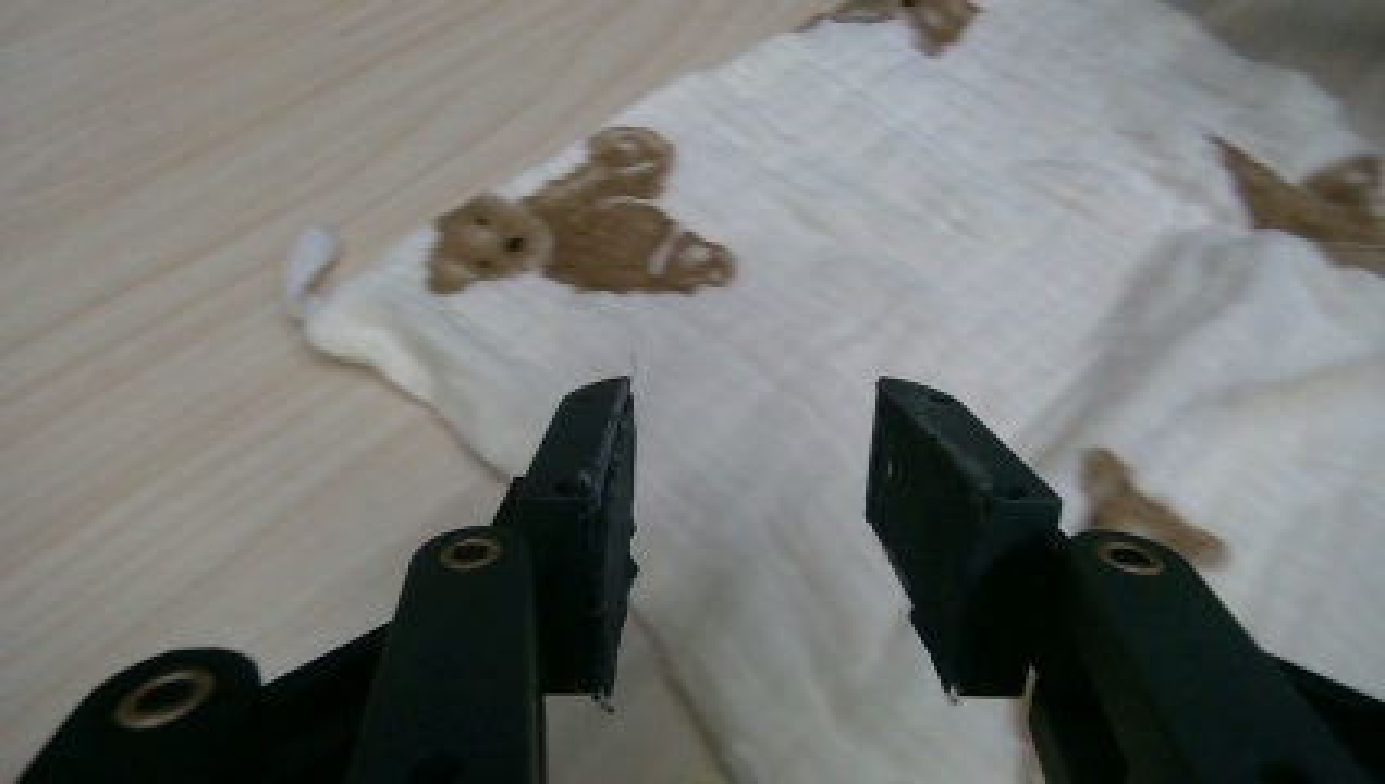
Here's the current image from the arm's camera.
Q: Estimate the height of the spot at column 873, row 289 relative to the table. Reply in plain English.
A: The spot at column 873, row 289 is 0 millimeters above the table.
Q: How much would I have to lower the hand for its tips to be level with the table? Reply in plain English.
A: The tool tip's height over the table is 49 millimeters.
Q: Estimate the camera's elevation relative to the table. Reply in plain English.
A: The lens's height over the table is 150 millimeters.
